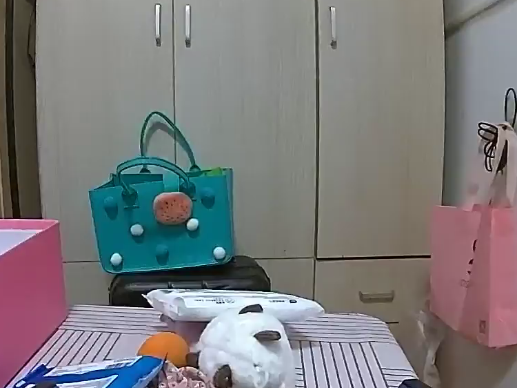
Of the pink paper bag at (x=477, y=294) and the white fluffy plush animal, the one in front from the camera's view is the white fluffy plush animal.
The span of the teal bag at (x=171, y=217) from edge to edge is 12.1 inches.
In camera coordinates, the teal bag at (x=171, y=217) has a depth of 42.3 inches.
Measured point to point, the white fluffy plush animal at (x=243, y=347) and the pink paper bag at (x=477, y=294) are 28.2 inches apart.
